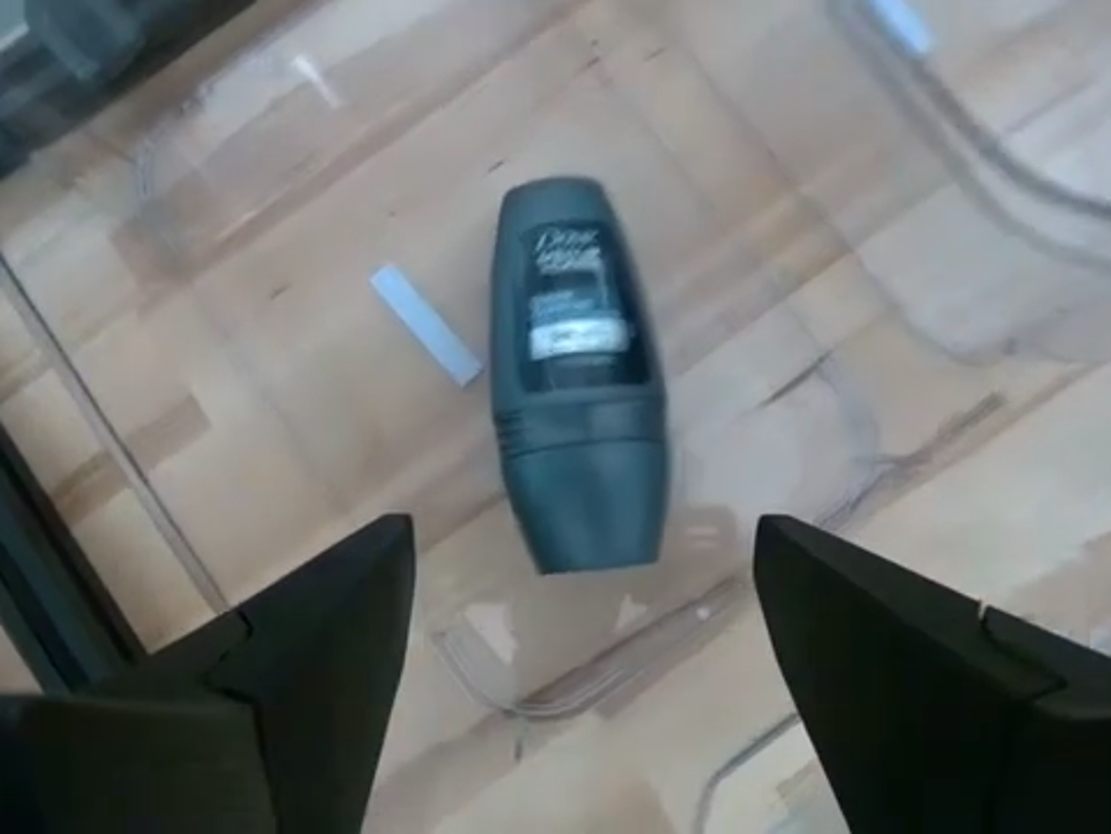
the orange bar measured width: Can't see any orange bar.
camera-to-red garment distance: Not in frame.
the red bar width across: Not visible.
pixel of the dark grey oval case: column 572, row 369
